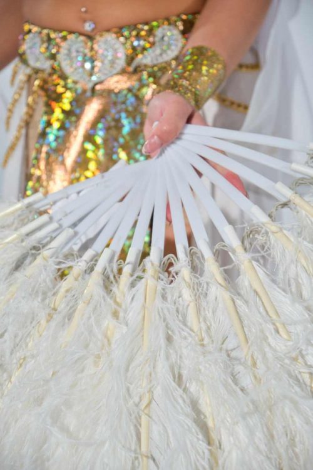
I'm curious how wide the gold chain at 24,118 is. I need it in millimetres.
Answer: 13 millimetres
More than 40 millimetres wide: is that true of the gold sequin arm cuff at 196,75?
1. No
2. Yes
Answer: 2
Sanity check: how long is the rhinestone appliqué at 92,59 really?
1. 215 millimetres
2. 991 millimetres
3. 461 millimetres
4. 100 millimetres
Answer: 4
